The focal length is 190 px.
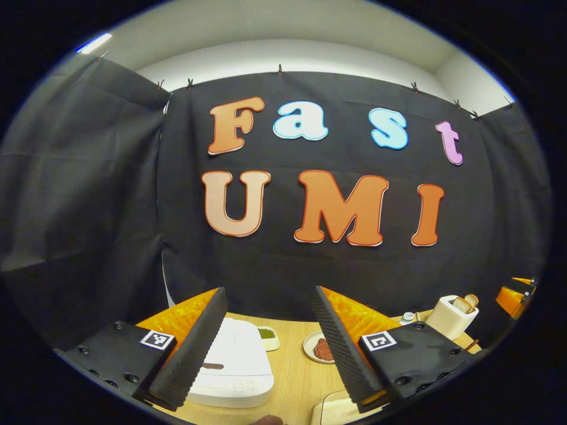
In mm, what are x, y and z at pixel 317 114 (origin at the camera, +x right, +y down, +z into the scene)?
(151, -471, 697)

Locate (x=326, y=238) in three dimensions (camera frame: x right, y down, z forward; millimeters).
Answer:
(168, 111, 706)

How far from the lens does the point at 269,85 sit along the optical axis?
2.390 ft

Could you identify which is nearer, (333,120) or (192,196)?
(333,120)

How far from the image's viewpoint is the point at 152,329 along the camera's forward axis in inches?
2.56

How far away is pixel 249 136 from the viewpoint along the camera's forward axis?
748 millimetres

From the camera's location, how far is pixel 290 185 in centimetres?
72.9

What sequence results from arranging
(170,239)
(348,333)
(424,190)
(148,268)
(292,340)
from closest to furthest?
(348,333), (292,340), (424,190), (148,268), (170,239)

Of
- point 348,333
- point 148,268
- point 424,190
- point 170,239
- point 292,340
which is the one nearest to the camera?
point 348,333

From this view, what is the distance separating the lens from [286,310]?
75.1 cm

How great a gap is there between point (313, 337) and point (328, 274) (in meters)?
0.30

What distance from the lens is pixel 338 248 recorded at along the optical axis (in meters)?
0.70

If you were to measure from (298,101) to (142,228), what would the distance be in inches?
38.27

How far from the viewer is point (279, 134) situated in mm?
722

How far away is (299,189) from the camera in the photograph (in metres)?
0.72

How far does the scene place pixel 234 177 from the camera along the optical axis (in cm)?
76.9

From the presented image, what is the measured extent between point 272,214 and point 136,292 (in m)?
0.78

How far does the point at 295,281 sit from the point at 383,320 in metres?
0.70

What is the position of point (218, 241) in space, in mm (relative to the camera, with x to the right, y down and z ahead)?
(-286, 145, 785)

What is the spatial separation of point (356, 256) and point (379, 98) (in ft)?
2.70

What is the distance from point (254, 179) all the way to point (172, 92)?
0.85 m

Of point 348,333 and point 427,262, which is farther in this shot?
point 427,262

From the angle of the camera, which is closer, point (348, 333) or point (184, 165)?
point (348, 333)
